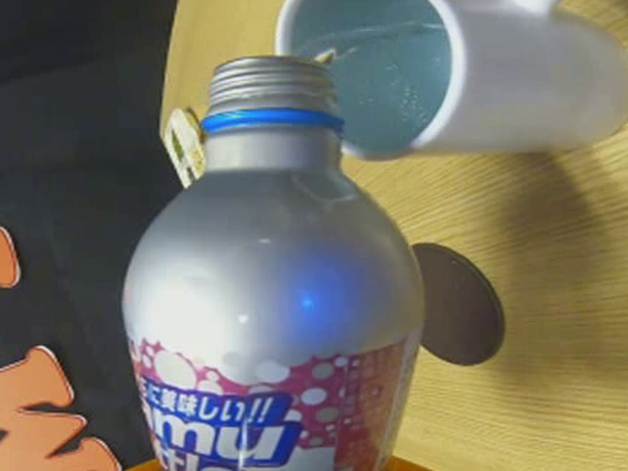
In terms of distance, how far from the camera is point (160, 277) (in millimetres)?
77

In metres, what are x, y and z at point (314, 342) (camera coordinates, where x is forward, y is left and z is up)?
(0.073, 0.000, -0.021)

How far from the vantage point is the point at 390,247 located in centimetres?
8.7

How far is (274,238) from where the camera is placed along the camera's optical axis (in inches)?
2.99

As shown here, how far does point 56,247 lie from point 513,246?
25.03 inches

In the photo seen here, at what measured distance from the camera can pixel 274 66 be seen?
0.282 ft

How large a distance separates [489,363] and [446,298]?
0.154ft

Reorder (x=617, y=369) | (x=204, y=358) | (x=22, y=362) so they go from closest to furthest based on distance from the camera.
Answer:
(x=204, y=358) → (x=617, y=369) → (x=22, y=362)

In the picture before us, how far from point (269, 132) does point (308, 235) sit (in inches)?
0.99

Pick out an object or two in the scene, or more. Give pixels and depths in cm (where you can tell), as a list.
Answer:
- silver bottle (270, 331): 7.2 cm
- dark round coaster (461, 304)
- white cup (465, 62)
- small pale tag (185, 143)

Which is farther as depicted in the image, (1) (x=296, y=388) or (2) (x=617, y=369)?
(2) (x=617, y=369)

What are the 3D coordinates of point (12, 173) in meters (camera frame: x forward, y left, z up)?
(0.575, 0.460, 0.134)

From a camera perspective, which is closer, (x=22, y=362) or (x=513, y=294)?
(x=513, y=294)

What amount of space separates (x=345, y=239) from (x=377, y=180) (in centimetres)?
17.2

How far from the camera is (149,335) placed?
78 millimetres

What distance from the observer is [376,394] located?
3.27 inches

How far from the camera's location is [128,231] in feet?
2.14

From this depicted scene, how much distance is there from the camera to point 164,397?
80 millimetres
